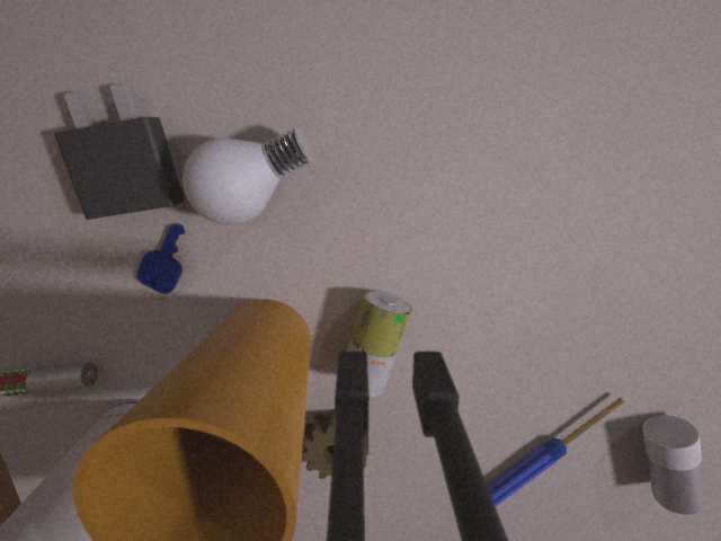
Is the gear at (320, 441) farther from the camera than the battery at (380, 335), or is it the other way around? the gear
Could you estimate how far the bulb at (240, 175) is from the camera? 0.175 meters
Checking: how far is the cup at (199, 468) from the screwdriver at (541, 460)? 0.192 meters
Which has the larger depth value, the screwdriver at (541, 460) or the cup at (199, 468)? the screwdriver
